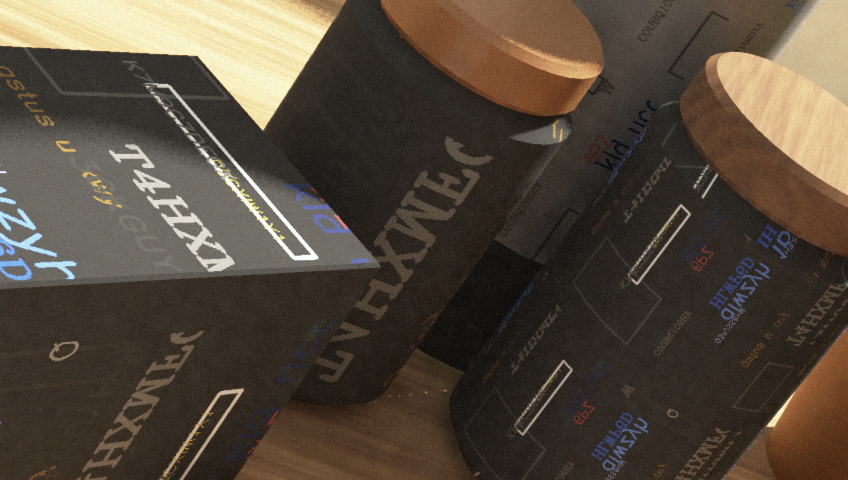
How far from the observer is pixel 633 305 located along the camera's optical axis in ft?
1.872

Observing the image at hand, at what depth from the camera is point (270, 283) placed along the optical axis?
1.612 feet

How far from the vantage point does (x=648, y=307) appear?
56.9cm

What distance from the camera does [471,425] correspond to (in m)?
0.604

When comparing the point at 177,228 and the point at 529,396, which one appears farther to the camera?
the point at 529,396

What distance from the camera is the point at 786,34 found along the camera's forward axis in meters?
0.614

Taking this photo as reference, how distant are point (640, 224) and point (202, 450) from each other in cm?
12.1

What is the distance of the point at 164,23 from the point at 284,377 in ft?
0.726

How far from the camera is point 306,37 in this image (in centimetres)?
76.8

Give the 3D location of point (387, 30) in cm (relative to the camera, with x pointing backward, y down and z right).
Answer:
(-55.0, -4.9, -0.8)

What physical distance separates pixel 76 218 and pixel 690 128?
17.0 cm

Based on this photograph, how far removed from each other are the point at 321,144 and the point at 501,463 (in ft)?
0.319

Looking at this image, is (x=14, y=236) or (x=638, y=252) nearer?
(x=14, y=236)

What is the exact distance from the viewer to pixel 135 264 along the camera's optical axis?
460mm

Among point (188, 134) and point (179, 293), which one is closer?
point (179, 293)

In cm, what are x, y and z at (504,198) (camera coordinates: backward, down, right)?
(-56.5, -1.0, 1.9)

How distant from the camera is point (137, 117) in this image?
508 mm

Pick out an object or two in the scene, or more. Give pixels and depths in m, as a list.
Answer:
- jar [426, 153]: 0.549 m
